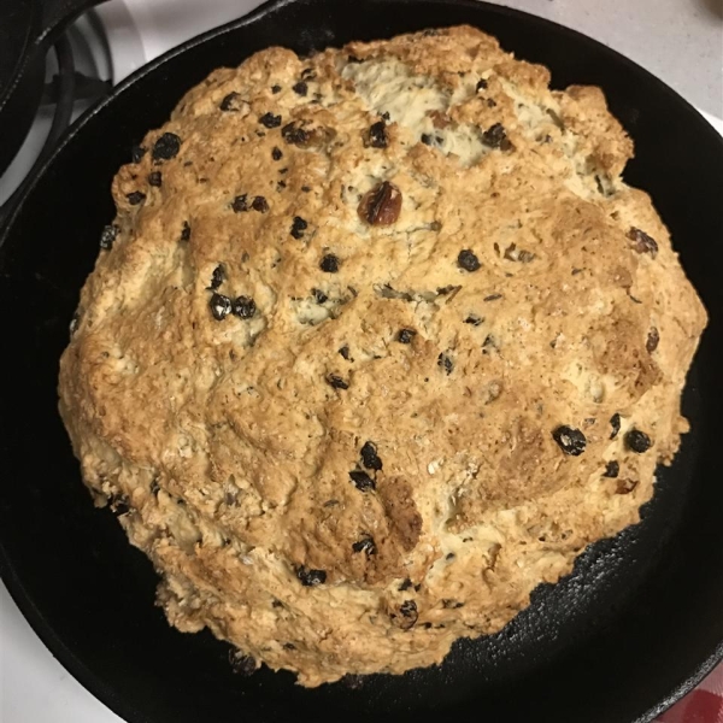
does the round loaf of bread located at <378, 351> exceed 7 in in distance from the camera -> Yes.
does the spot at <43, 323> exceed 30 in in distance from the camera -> No.
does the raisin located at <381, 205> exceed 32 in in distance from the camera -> No.
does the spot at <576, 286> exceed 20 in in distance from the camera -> No.
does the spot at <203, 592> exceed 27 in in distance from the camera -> No.
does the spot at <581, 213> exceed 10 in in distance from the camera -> Yes.
